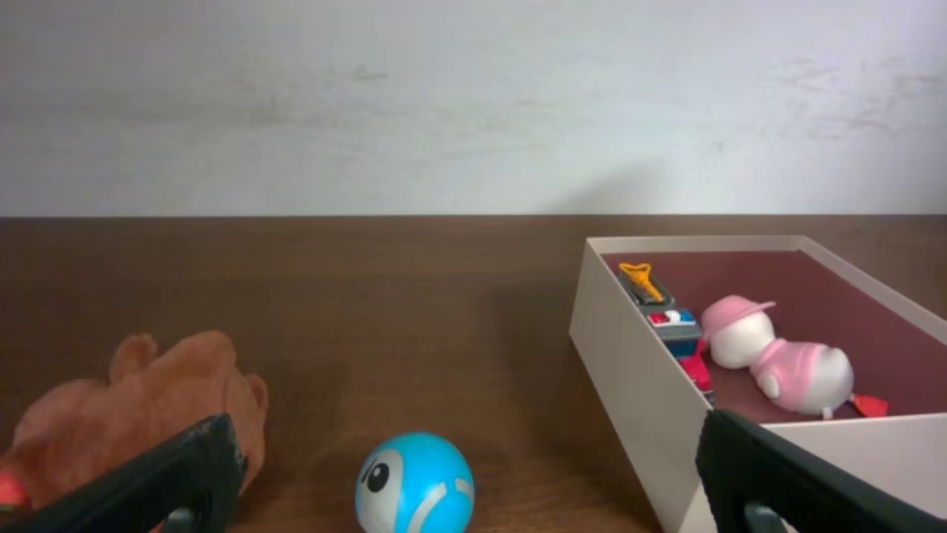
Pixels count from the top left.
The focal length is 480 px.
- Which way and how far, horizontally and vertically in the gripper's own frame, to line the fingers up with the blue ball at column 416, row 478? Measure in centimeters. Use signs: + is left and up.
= (2.6, -11.1)
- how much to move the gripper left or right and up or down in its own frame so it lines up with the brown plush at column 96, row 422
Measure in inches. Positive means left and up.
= (6.9, -3.6)
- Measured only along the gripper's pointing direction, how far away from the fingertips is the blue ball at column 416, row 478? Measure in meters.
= 0.084
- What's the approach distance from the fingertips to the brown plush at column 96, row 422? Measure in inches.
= 3.8
